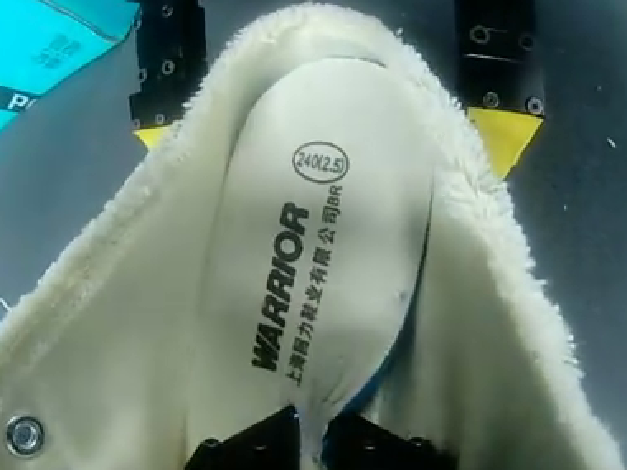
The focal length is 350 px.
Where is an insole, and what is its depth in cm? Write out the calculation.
Position in the image: (311, 277)
Opposite edges: (201, 309), (390, 355)
Size in pixels = √((390 - 201)² + (355 - 309)²) = 195 px
Real size ≈ 6.1 cm
Distance from the camera = focal length · real size / size in pixels = 350 · 6.1 / 195 = 10.9 cm
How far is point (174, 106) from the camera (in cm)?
8.8
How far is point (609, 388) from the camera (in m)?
0.085
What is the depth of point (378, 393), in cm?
10.3
